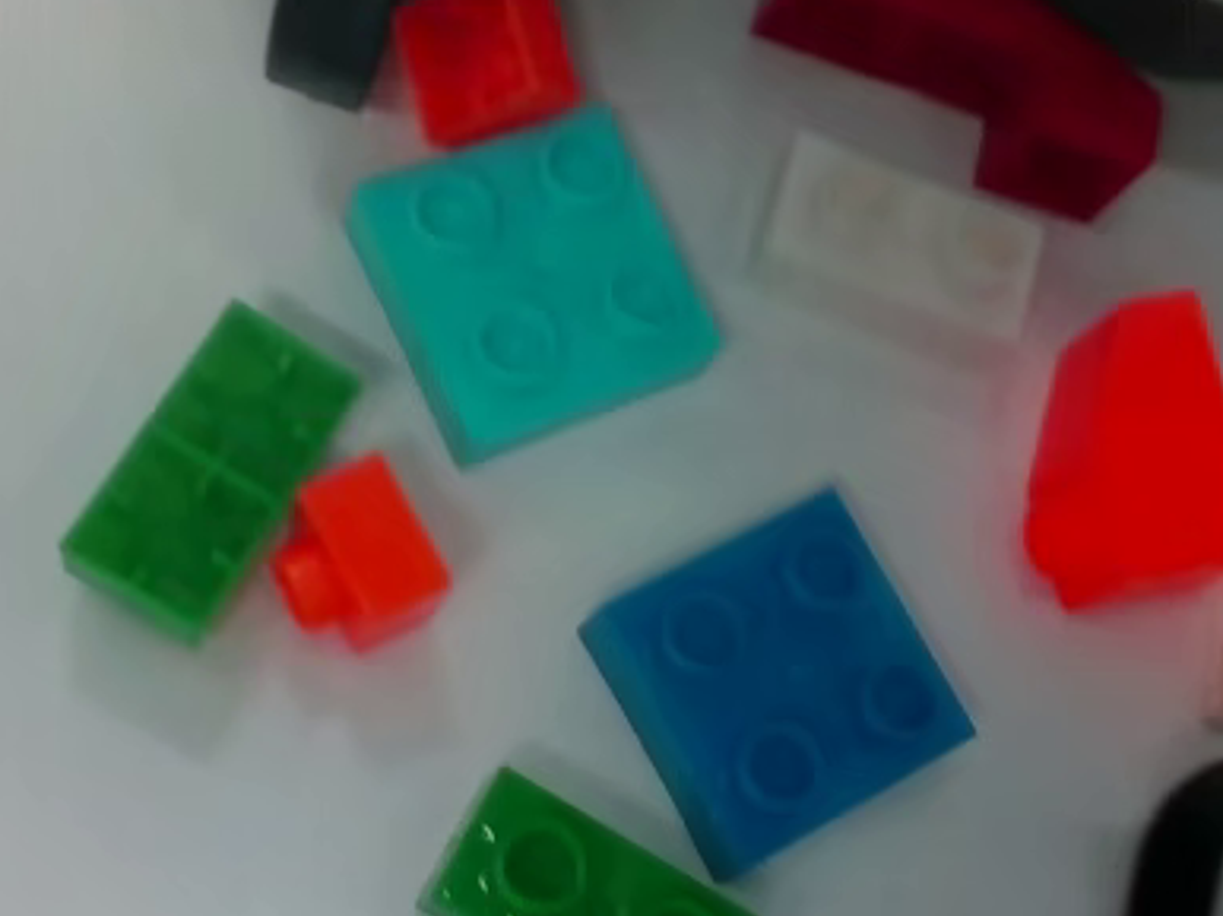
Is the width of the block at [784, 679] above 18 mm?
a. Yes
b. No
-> a. Yes
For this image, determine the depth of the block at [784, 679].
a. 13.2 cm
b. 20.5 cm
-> b. 20.5 cm
